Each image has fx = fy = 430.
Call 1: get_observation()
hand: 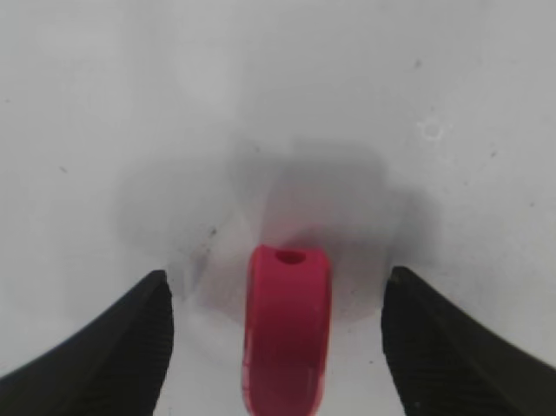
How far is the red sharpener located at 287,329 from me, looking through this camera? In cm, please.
10
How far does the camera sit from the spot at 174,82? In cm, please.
11
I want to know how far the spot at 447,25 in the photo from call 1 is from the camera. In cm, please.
10
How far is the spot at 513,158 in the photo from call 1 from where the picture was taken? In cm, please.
11
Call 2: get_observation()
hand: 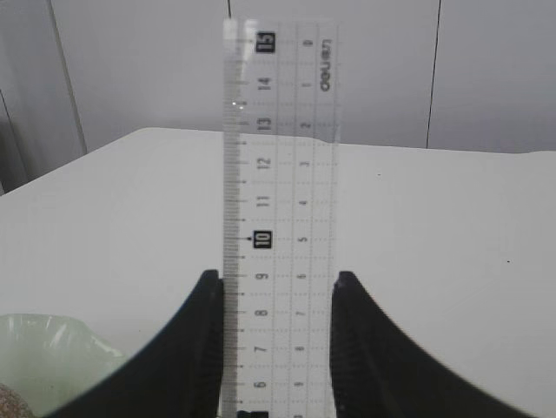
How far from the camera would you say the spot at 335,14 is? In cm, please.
80
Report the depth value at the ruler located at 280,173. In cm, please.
11
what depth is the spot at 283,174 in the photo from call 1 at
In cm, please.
12
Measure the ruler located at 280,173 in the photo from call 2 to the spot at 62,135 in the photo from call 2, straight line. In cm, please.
125
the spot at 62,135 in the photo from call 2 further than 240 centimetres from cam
nope
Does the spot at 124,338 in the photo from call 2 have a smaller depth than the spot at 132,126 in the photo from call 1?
nope
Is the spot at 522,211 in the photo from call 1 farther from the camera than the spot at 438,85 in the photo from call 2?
nope
